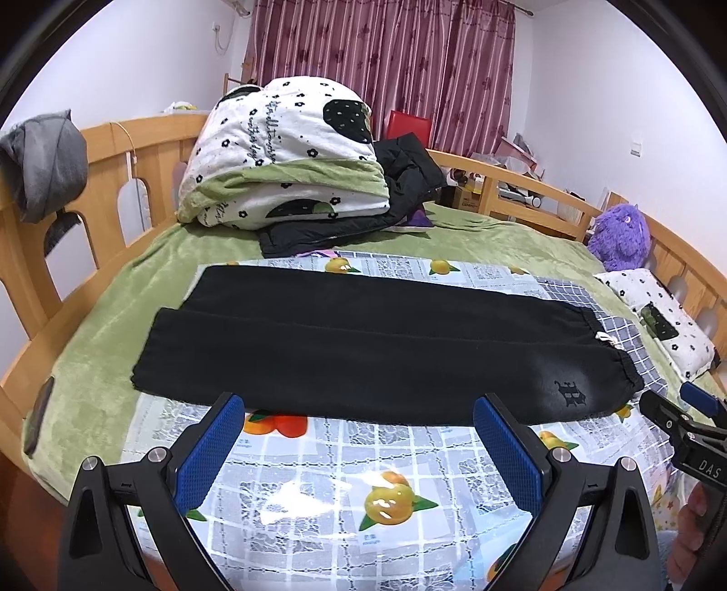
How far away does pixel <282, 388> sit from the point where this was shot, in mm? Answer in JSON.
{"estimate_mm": 337}
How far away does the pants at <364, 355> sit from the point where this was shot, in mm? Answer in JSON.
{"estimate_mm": 386}
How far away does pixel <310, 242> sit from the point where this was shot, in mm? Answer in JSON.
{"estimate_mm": 671}
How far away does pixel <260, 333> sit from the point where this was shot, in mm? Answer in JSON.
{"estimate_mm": 393}
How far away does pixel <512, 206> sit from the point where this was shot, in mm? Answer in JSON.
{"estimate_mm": 1112}
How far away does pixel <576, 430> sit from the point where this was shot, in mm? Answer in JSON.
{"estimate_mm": 318}
